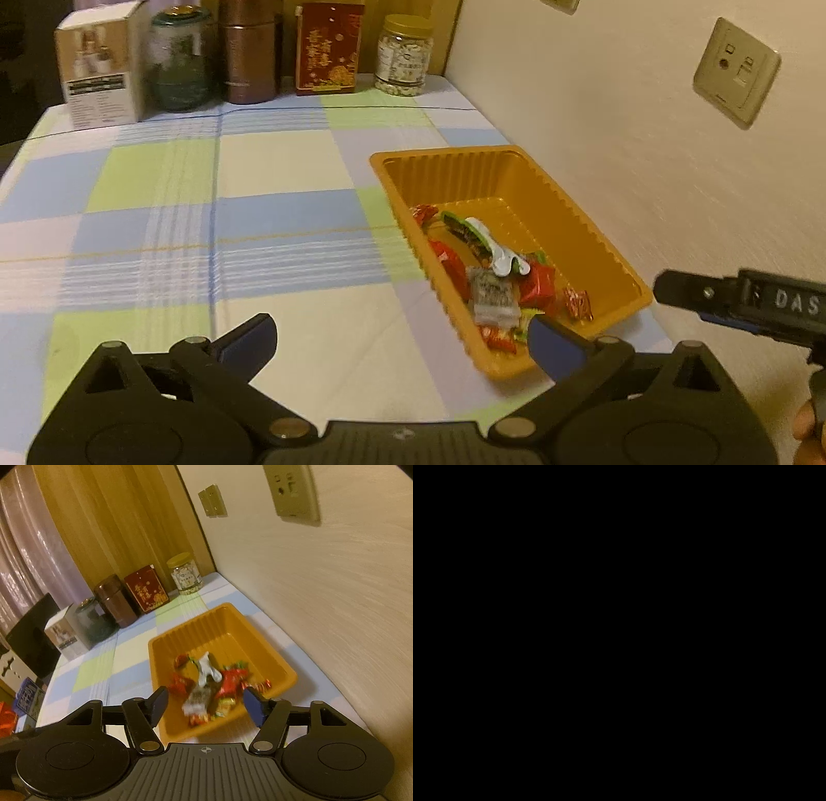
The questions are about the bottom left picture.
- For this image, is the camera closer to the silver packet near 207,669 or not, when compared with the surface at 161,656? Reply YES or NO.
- YES.
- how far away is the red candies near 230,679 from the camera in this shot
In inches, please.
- Around 13.0 in.
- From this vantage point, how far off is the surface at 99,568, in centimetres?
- Around 63.4 cm.
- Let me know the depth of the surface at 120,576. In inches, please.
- Around 26.7 in.
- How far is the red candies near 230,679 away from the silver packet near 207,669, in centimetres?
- Around 5.1 cm.
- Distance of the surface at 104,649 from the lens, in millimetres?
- Around 646 mm.
